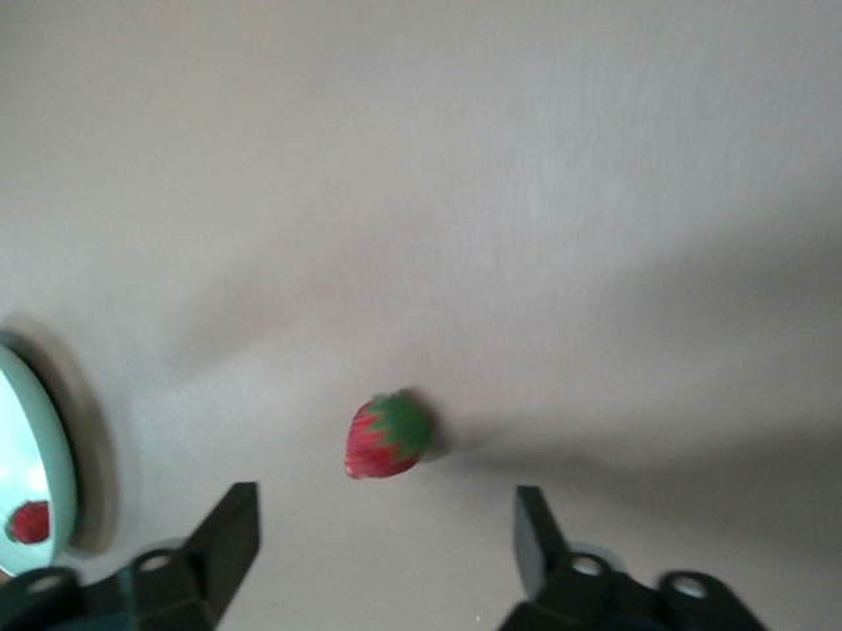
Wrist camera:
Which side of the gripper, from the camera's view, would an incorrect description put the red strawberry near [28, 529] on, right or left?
right
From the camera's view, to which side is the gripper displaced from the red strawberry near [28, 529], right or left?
right
